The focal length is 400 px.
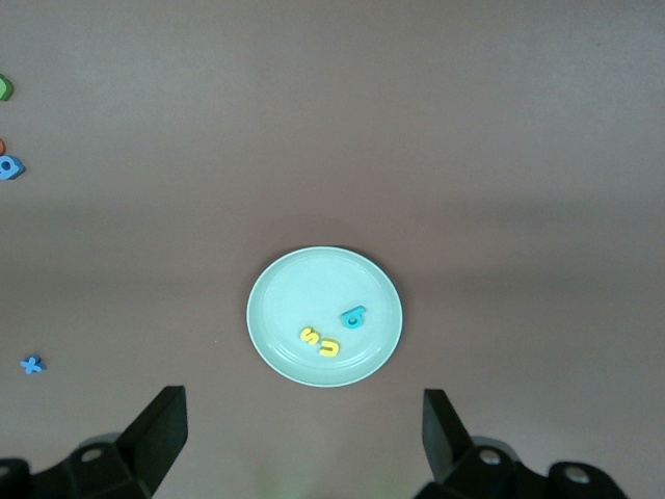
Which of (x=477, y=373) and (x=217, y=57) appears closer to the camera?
(x=217, y=57)

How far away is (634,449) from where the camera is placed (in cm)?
57.9

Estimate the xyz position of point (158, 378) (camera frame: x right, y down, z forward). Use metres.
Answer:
(-0.254, 0.184, 0.576)

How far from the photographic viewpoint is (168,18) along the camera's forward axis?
43.6cm

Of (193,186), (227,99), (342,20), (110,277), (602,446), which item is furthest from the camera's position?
(602,446)

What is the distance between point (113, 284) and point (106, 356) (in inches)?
4.49

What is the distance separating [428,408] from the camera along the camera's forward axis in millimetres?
139

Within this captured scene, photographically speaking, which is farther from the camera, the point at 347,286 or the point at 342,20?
the point at 347,286

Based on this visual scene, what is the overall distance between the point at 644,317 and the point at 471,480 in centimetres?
56.4

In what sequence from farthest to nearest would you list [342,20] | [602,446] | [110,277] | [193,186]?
[602,446]
[110,277]
[193,186]
[342,20]

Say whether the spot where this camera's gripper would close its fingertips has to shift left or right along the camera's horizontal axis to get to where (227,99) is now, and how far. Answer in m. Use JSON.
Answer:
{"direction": "left", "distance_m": 0.113}

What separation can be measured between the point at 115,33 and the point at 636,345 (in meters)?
0.75

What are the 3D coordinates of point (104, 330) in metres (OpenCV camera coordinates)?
(-0.320, 0.110, 0.554)

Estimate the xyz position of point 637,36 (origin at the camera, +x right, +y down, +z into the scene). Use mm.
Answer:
(323, -229, 426)

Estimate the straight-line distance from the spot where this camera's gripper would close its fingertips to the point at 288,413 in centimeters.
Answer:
46.1

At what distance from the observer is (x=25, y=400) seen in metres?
0.59

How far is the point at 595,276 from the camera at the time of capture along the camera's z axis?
506 mm

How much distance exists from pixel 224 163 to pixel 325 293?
0.20m

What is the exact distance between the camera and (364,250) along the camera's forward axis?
0.51 m

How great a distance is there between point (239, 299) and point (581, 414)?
1.660 feet

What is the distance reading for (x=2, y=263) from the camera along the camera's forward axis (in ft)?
1.74

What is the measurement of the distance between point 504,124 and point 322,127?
0.21 m

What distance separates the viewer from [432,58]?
0.44 m

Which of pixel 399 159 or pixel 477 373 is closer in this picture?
pixel 399 159

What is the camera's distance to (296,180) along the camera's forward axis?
0.48 metres

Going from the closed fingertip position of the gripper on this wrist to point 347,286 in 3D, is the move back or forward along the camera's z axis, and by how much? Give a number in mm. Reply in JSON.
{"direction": "forward", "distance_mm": 354}

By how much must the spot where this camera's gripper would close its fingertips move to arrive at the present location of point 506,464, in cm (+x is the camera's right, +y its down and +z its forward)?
(5.4, -0.6, -6.2)
